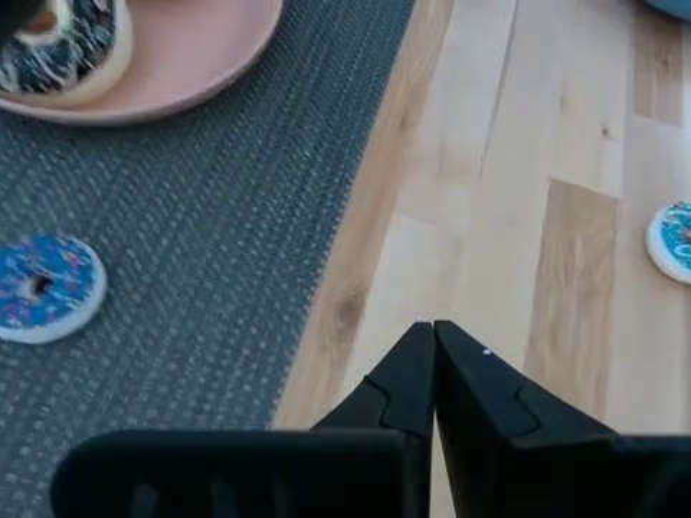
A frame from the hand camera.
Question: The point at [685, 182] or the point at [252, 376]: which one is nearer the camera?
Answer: The point at [252, 376]

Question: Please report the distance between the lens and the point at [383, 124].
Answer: 11.2 inches

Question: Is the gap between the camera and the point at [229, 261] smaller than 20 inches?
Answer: Yep

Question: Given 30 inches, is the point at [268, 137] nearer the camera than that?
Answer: Yep

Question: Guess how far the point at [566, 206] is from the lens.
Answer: 10.7 inches

